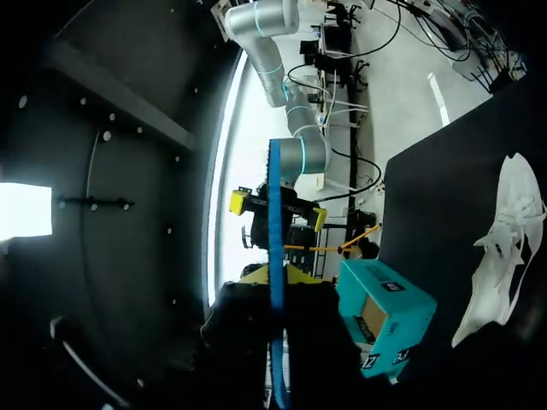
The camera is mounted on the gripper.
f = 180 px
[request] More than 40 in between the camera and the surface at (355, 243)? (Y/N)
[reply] Y
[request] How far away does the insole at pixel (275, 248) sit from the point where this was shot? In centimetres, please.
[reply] About 8.5 cm.
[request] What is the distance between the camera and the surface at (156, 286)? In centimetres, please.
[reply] The surface at (156, 286) sits about 237.8 cm away.
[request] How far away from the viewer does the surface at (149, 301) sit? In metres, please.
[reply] It's about 2.109 m away.
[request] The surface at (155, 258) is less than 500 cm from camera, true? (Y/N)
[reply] Y
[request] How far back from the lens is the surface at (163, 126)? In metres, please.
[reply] Depth: 2.064 m.
